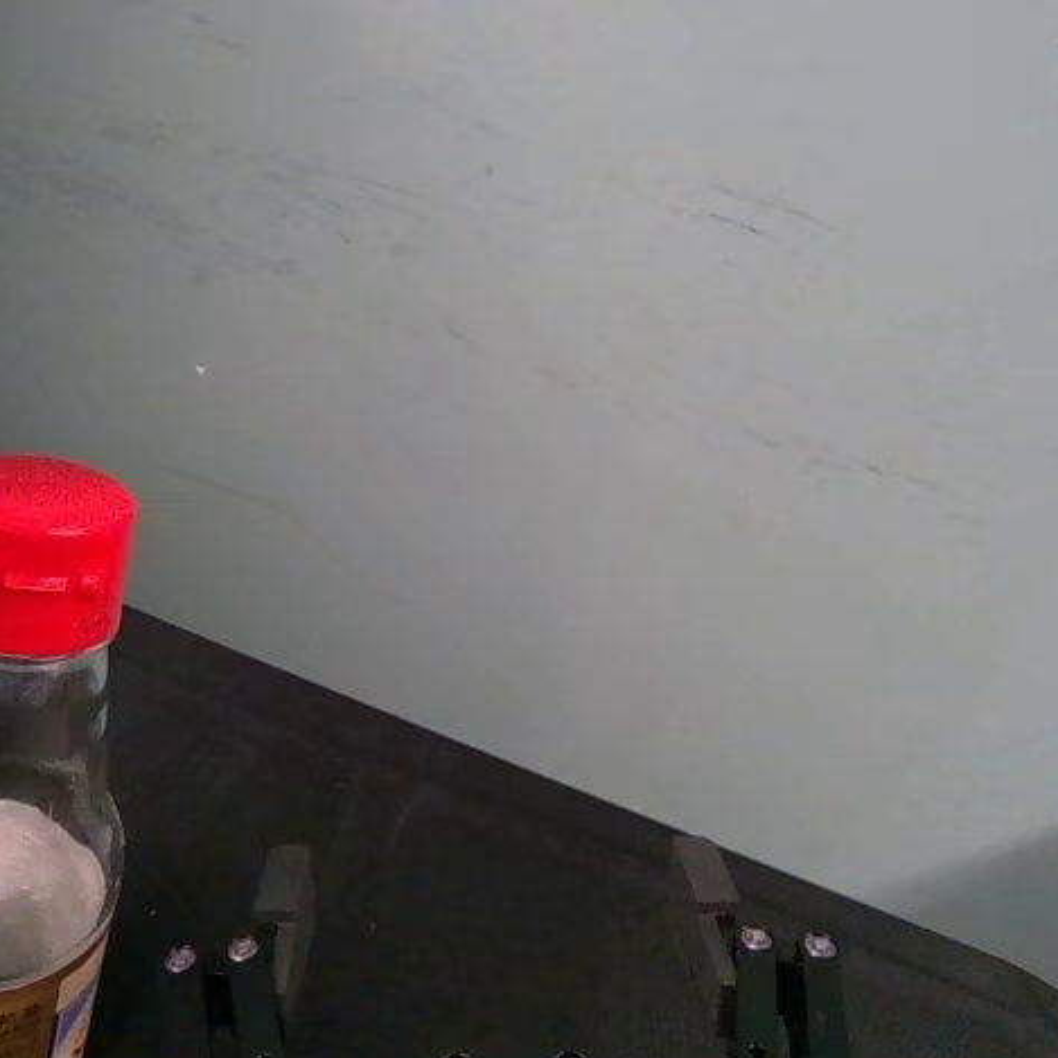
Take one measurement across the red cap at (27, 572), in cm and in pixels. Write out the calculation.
Real size ≈ 3.3 cm
Edges: (15, 655), (45, 459)
Apparent size = √((45 - 15)² + (655 - 459)²) = 198 px
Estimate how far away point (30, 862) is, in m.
0.158
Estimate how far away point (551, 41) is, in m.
0.574
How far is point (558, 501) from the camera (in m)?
0.668
